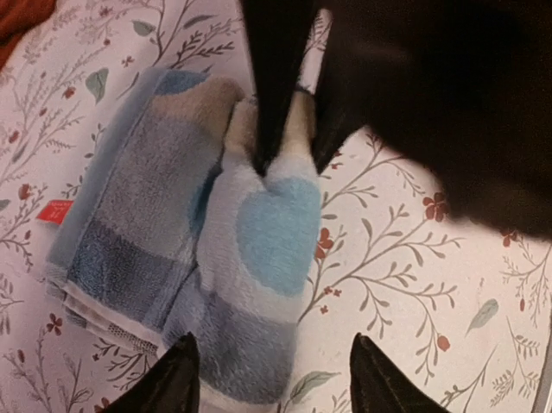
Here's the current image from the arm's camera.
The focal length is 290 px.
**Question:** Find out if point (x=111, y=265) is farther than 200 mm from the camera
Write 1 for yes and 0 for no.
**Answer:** 0

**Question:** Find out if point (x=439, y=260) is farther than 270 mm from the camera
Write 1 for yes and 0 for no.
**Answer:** 0

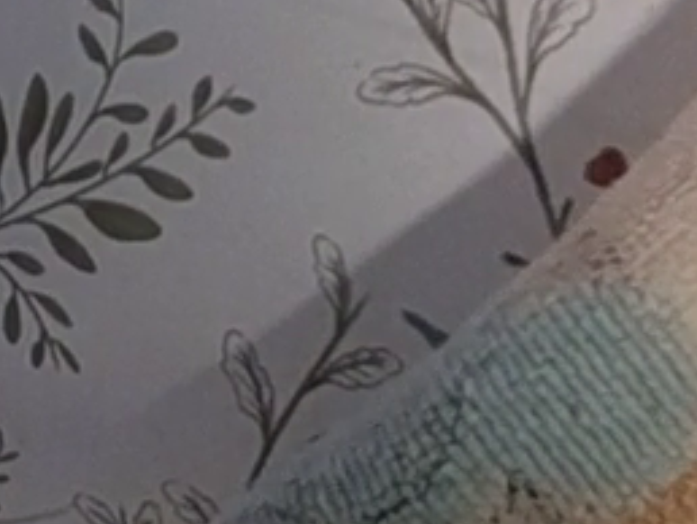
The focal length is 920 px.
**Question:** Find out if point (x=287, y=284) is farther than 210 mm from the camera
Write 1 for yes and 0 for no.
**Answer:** 0

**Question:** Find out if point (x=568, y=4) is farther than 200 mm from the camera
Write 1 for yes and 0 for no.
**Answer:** 0

